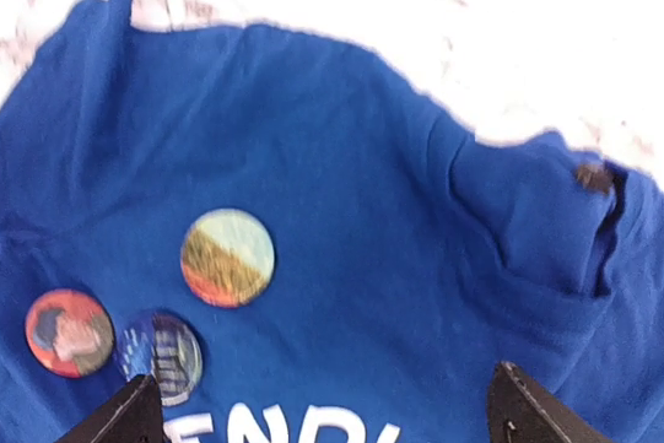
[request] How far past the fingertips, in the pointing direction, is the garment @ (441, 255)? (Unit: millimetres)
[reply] Roughly 92 mm.
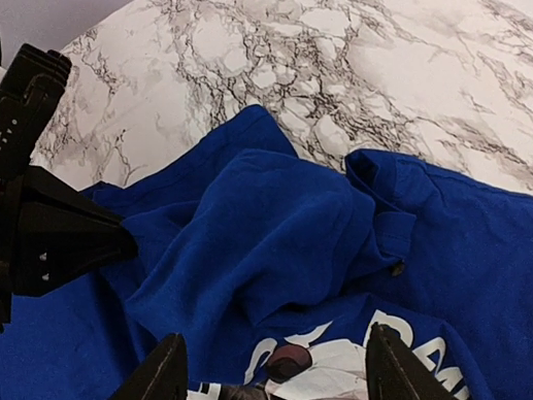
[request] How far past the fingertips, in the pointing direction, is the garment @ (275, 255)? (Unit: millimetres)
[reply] Roughly 48 mm.
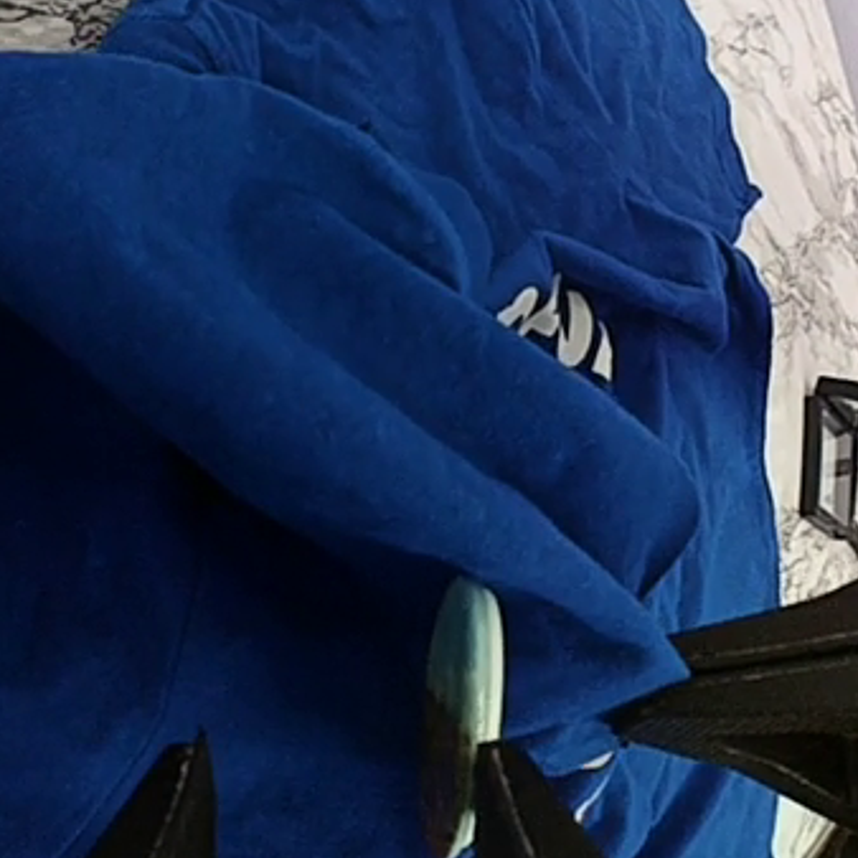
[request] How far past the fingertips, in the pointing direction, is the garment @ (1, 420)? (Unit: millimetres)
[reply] Roughly 61 mm.
